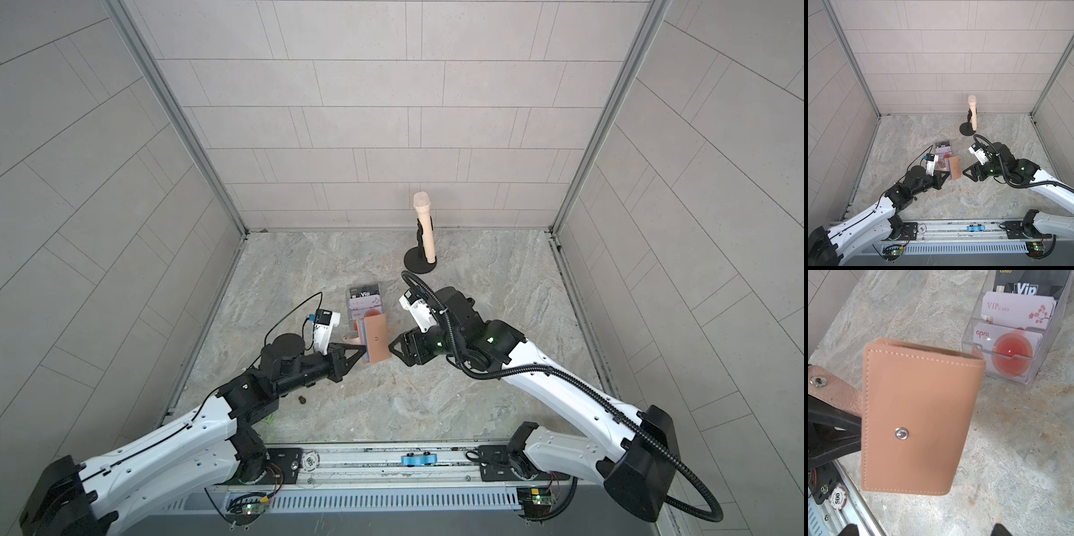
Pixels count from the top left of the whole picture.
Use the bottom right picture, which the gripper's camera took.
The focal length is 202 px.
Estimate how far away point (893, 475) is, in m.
0.146
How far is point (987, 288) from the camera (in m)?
0.285
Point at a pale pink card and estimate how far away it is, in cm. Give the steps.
Pixel: (1017, 310)
Opposite edges: (981, 308), (1052, 314)
Span in the image = sqrt((1052 - 981)^2 + (314 - 308)^2) = 71 px
Real span ≈ 8.9 cm
Distance = focal length * real span / span in the image = 202 * 8.9 / 71 = 25.3 cm
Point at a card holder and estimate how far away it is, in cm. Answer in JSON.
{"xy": [917, 420], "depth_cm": 13.4}
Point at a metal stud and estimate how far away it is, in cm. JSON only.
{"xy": [900, 433], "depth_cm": 13.7}
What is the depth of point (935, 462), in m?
0.147
